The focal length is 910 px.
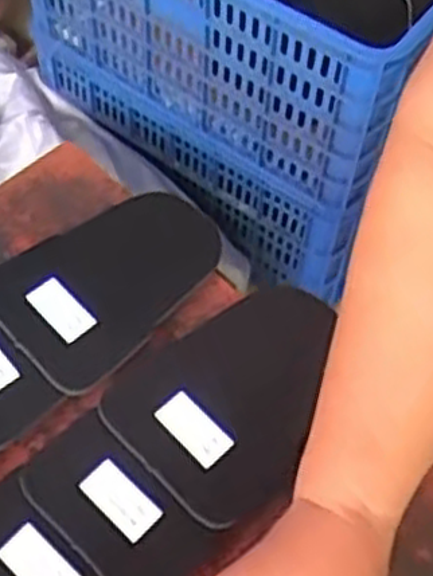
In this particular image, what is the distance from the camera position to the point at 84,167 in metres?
0.58

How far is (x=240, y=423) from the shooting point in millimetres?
487

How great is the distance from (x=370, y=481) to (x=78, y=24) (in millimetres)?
1009

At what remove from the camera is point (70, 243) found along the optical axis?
53.7cm

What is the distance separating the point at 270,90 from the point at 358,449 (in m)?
0.74

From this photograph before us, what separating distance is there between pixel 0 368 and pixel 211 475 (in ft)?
0.42

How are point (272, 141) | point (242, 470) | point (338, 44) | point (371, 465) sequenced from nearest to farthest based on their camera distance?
point (371, 465) < point (242, 470) < point (338, 44) < point (272, 141)

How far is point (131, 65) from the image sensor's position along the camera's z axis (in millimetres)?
1252

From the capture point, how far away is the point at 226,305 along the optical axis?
1.785 feet

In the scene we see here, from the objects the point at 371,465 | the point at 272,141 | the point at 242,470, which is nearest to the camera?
the point at 371,465

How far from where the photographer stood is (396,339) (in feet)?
1.39

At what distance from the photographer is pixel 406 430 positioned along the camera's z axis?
0.42m

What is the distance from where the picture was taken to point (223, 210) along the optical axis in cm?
136.7

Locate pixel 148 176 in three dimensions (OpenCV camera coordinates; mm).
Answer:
(-97, -159, 1286)

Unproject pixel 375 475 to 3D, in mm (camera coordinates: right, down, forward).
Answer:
(69, 81, 415)

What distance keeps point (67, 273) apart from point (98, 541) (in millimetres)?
151

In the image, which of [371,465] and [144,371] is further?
[144,371]

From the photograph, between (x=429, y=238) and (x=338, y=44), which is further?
(x=338, y=44)

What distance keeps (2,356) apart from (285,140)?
0.72m

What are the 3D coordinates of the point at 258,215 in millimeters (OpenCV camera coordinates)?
(61, -105, 1318)

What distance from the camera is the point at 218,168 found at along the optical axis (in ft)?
4.25

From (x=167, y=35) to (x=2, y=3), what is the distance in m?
0.70
